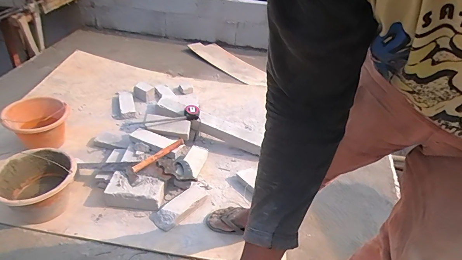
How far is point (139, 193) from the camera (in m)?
1.078
